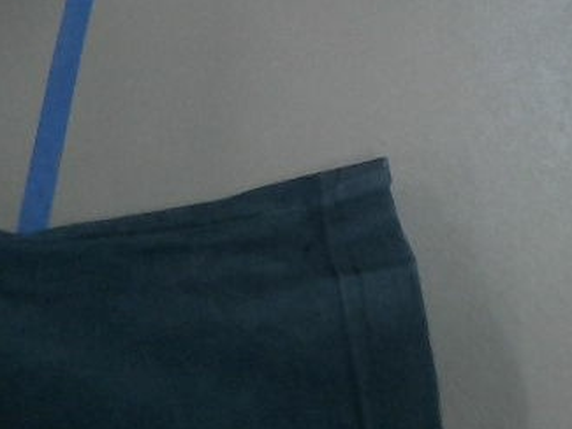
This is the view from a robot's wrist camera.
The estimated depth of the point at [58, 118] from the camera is 28.6 centimeters.
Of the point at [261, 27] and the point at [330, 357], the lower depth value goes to the point at [330, 357].
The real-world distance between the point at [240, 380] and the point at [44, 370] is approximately 5.5 centimeters.
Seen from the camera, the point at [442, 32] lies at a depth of 28.5 centimeters.
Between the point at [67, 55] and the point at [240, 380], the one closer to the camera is the point at [240, 380].
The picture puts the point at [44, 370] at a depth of 24.4 centimeters.
